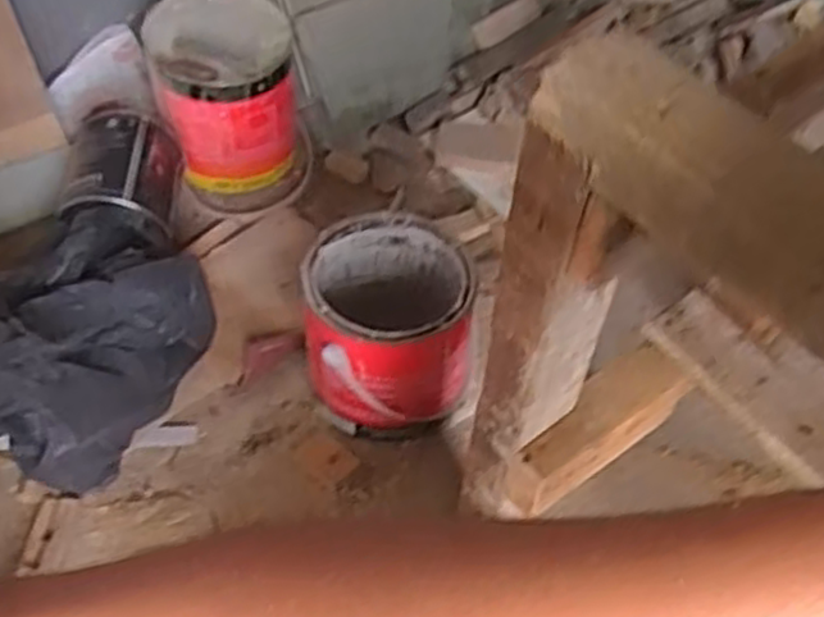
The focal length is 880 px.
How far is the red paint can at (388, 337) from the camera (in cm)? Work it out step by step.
Opposite edges: (388, 210), (389, 437)
Actual span ≈ 21.1 cm
Apparent span = √((389 − 388)² + (437 − 210)²) = 227 px
Distance from the camera = focal length × actual span ÷ apparent span = 880 × 21.1 ÷ 227 = 81.8 cm
